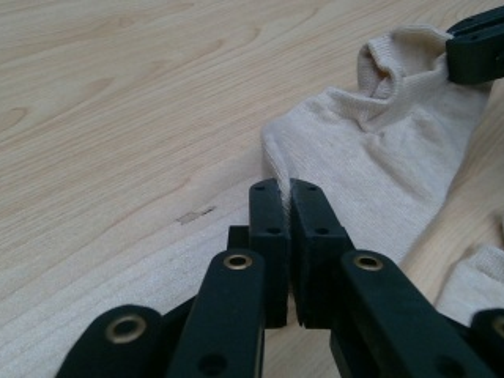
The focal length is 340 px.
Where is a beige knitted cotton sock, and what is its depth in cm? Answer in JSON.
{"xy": [370, 142], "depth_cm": 16.6}
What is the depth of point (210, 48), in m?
0.241
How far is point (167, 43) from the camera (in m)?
0.240
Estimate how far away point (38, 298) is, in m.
0.132
